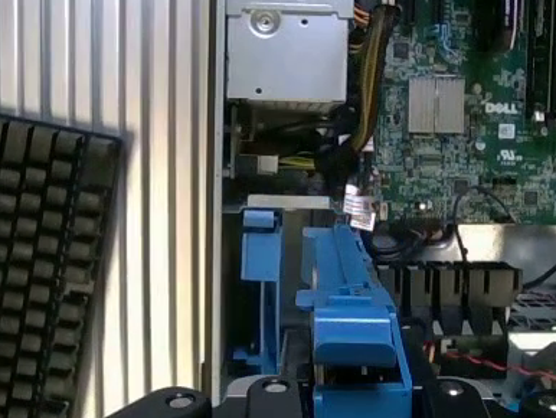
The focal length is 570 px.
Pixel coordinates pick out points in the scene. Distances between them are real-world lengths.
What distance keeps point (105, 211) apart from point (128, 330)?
108mm

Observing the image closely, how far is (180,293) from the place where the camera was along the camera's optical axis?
484mm

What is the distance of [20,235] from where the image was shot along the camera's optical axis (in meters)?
0.45

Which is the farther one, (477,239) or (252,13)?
(477,239)

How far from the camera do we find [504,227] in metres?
0.46

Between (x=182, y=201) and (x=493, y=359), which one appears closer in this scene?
(x=493, y=359)

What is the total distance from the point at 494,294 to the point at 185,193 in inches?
9.94

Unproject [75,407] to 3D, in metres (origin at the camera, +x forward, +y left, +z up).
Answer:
(0.488, 0.167, -0.164)

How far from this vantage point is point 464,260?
424 millimetres

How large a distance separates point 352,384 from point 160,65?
0.39 m

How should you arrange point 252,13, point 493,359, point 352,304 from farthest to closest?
point 493,359 → point 252,13 → point 352,304

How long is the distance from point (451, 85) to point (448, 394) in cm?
36.5

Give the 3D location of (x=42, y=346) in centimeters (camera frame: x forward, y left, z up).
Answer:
(45.4, 18.2, -10.6)

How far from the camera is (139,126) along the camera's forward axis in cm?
46.9

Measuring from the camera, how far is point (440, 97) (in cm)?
43.3

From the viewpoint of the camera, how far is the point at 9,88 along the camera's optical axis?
0.46 m

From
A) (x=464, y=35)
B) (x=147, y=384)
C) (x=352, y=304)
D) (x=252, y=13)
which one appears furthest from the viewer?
(x=147, y=384)

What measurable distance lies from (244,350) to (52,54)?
0.941 ft

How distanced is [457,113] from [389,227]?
0.346 ft

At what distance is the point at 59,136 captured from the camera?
0.43m

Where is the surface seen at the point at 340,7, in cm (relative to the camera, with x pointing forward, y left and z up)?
(29.0, -3.3, 10.5)

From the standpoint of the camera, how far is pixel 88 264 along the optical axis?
0.45 m
